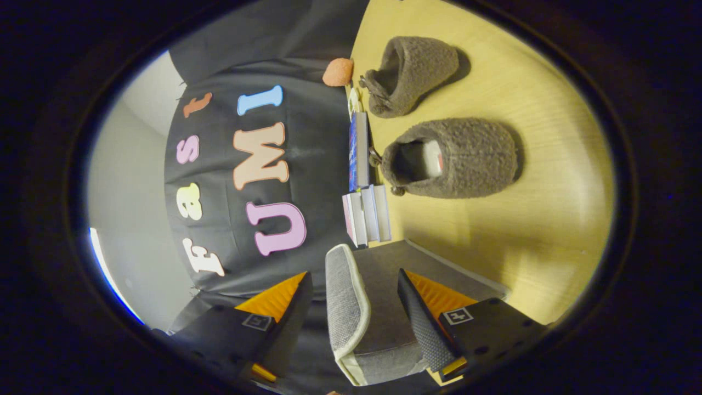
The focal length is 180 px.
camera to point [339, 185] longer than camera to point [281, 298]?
yep
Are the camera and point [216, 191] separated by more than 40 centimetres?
yep
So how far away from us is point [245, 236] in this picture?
80.4 centimetres
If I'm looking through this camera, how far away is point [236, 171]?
77.0 centimetres
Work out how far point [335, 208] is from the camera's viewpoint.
88.8 centimetres
